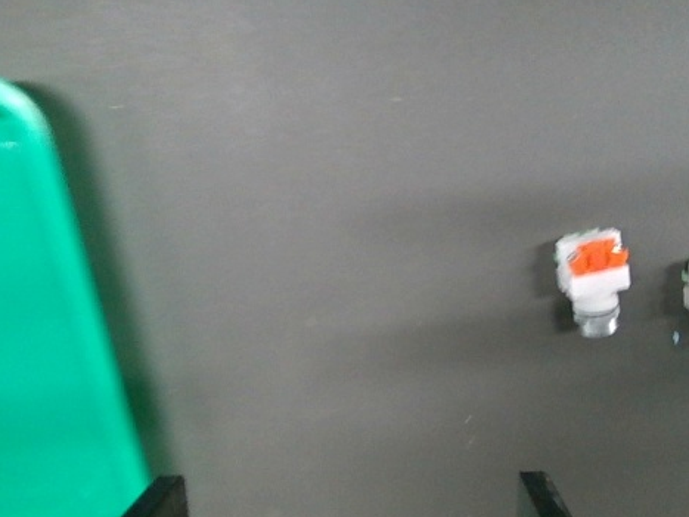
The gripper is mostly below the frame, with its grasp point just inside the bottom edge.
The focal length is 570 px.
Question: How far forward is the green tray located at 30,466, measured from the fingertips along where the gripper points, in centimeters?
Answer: approximately 24.2 cm

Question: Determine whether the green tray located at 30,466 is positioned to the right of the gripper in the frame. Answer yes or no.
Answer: no

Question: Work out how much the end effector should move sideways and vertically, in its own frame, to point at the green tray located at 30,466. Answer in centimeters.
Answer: left: 25.3 cm, down: 8.3 cm

